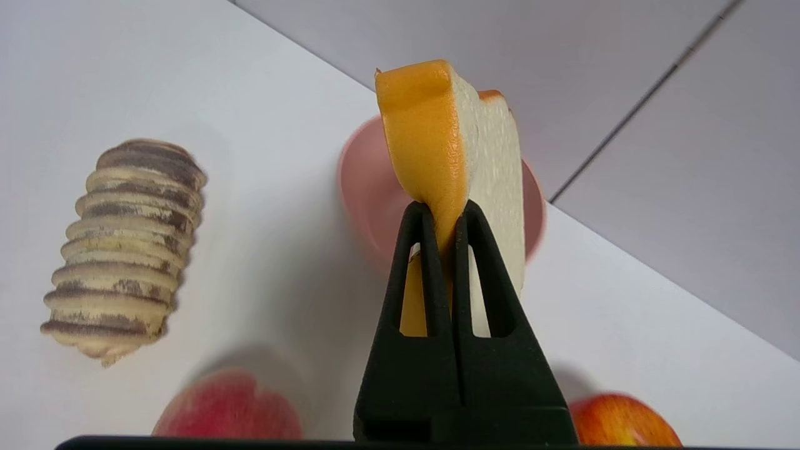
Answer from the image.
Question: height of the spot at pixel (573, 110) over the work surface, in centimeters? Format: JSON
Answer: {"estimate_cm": 10.6}

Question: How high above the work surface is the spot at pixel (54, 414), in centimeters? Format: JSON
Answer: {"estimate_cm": 0.0}

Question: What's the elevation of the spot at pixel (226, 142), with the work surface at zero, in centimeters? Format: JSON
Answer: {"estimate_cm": 0.0}

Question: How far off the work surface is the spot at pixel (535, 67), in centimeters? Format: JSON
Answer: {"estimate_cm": 12.2}

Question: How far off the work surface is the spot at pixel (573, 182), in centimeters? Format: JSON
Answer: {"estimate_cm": 4.3}

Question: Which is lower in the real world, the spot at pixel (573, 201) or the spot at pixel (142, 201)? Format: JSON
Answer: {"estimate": "spot at pixel (573, 201)"}

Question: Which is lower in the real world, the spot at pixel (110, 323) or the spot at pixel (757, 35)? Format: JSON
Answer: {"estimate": "spot at pixel (110, 323)"}

